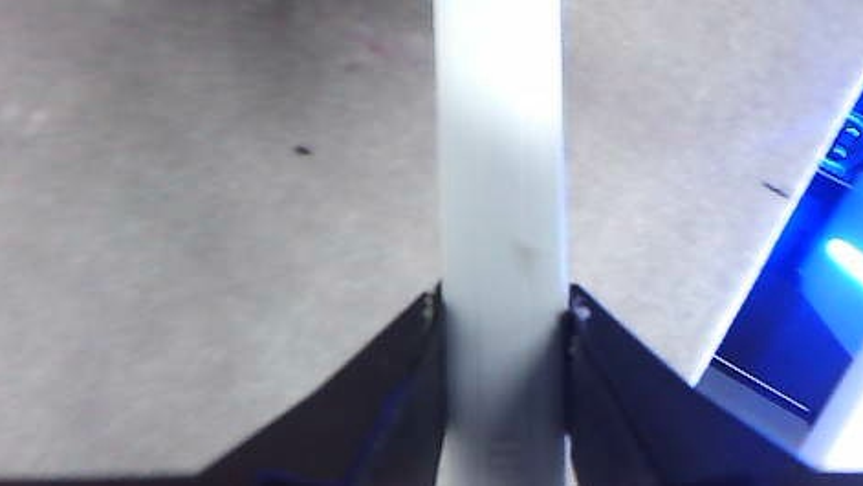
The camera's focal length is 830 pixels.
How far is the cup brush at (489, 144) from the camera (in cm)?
11.3
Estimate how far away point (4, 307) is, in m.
0.299
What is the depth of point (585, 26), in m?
0.278
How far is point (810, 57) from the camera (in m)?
0.271
